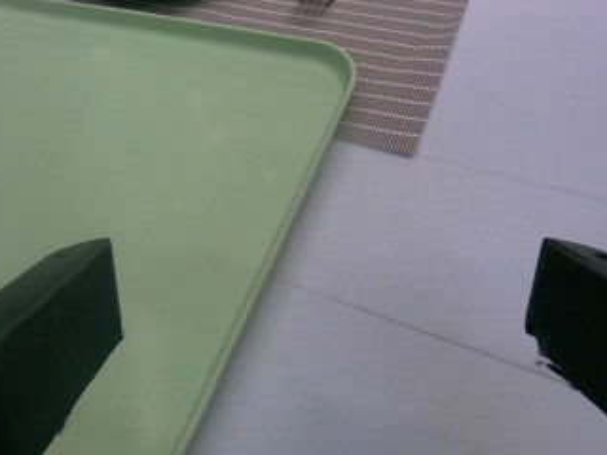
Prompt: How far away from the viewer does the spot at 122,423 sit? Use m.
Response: around 0.165 m

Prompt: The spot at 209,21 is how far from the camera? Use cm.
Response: around 29.9 cm

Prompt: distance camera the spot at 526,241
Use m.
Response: around 0.195 m

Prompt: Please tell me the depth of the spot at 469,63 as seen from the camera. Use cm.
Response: around 25.5 cm

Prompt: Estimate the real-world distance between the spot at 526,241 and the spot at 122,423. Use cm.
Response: around 19.5 cm

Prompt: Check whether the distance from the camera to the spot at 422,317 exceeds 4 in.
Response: yes

